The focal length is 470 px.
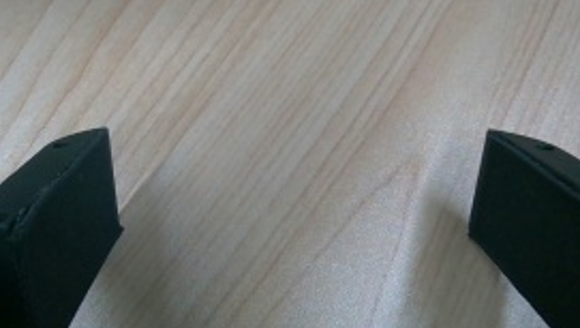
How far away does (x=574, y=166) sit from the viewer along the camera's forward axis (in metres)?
0.070

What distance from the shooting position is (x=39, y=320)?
65mm

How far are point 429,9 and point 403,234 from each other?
6.7cm

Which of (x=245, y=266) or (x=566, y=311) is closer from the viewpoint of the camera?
(x=566, y=311)

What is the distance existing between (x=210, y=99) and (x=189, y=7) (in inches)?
1.23

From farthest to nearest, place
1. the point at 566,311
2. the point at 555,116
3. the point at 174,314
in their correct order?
the point at 555,116 → the point at 174,314 → the point at 566,311

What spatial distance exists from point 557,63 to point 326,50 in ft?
0.201

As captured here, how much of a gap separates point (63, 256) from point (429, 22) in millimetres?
109

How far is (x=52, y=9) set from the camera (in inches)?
4.88

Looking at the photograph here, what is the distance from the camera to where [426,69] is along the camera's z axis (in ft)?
0.405

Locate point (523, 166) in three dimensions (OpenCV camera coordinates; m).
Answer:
(0.035, 0.000, 0.073)

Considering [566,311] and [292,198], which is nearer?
[566,311]

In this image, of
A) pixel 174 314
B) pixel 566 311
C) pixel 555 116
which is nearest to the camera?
pixel 566 311

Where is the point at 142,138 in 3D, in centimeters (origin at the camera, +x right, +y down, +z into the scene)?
(-3.6, -0.6, 10.9)

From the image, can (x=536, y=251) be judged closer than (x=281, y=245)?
Yes

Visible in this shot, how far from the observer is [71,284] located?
2.89 inches

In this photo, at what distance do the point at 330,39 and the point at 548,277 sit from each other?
8.0 centimetres

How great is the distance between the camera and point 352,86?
12.0 cm

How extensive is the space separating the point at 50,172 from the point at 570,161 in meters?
0.079

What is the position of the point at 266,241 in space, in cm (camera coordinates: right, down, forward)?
(-0.5, 1.7, 10.1)

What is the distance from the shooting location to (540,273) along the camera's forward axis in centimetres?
7.0

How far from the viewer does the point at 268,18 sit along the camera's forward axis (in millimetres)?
128

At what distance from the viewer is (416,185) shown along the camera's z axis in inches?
4.30
